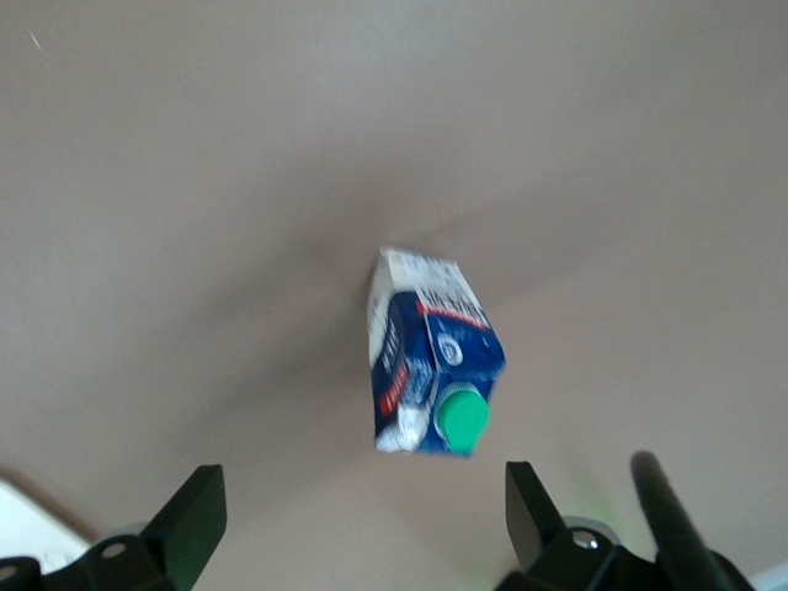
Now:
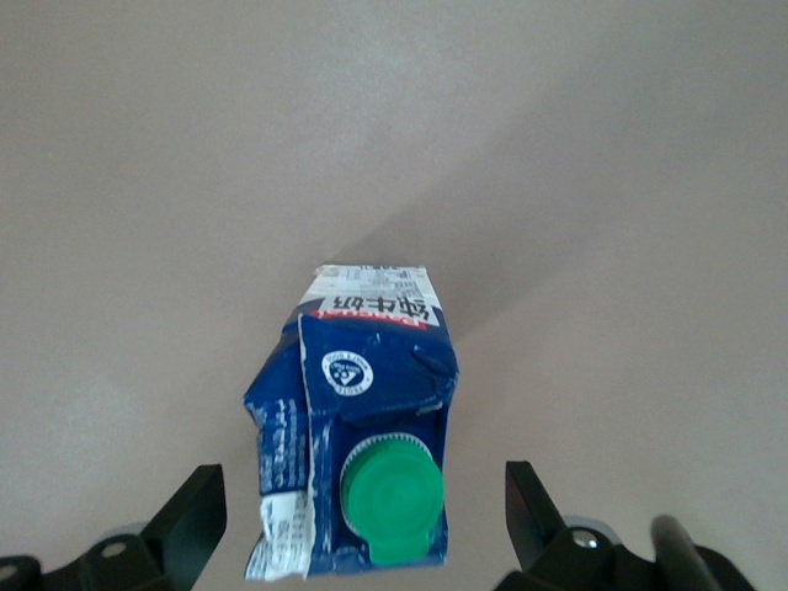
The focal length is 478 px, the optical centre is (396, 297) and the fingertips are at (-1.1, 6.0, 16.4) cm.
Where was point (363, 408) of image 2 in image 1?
[459, 372]
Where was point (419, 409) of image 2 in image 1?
[484, 378]
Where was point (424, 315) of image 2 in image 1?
[478, 317]
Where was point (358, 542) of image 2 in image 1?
[441, 439]
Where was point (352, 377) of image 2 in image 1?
[452, 354]
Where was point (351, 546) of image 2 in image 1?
[438, 441]
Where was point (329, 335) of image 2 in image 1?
[439, 326]
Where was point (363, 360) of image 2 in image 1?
[457, 345]
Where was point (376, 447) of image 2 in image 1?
[461, 393]
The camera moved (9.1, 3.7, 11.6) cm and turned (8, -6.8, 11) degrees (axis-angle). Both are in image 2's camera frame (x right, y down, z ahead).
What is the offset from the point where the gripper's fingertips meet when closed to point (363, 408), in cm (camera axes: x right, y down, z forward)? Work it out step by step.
In image 1: (459, 372)
Lens distortion: small
Without the rotation = (459, 372) rotated by (-8, 6.8, -11) degrees = (541, 425)
Shift in x = 541 - 363 = 178 px
Pixels from centre = 541 - 396 = 145 px
Depth = (focal length * move right - pixels from centre * move ahead) / shift = (478 * 9.1 - 145 * 11.6) / 178 = (4349.8 - 1682) / 178 = 2667.8 / 178 = 15.0 cm
Right of the camera = (x - centre x) * depth / focal length = (363 - 396) * 15.0 / 478 = -1.0 cm
Down from the camera = (y - centre y) * depth / focal length = (408 - 297) * 15.0 / 478 = 3.5 cm
From the fingertips = (right, down, depth) - fingertips = (-1.0, 3.5, 15.0) - (-1.1, 6.0, 16.4) = (0.1, -2.5, -1.4) cm
Between the fingers? no
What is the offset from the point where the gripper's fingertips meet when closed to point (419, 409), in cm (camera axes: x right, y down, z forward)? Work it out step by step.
In image 1: (484, 378)
Lens distortion: small
Without the rotation = (484, 378) rotated by (-8, 6.8, -11) degrees = (570, 427)
Shift in x = 570 - 419 = 151 px
Pixels from centre = 570 - 396 = 174 px
Depth = (focal length * move right - pixels from centre * move ahead) / shift = (478 * 9.1 - 174 * 11.6) / 151 = (4349.8 - 2018.4) / 151 = 2331.4 / 151 = 15.4 cm
Right of the camera = (x - centre x) * depth / focal length = (419 - 396) * 15.4 / 478 = 0.7 cm
Down from the camera = (y - centre y) * depth / focal length = (409 - 297) * 15.4 / 478 = 3.6 cm
From the fingertips = (right, down, depth) - fingertips = (0.7, 3.6, 15.4) - (-1.1, 6.0, 16.4) = (1.8, -2.4, -1.0) cm
Between the fingers? no
